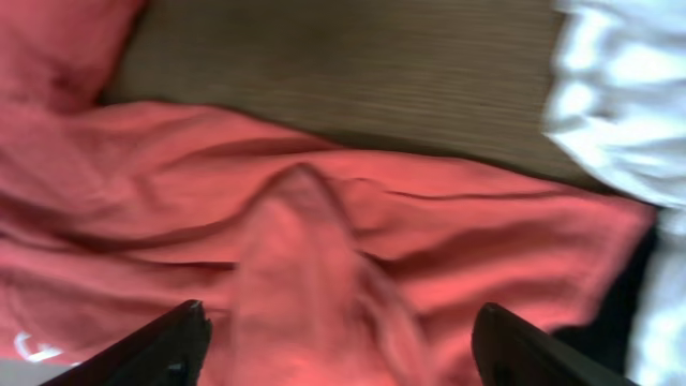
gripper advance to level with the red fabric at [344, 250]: 12.0 cm
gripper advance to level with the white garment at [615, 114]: 10.7 cm
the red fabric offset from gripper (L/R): 0.2 cm right
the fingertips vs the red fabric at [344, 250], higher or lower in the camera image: lower
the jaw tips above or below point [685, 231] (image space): below
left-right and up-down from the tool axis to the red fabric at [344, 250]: 0.2 cm right / 5.8 cm down
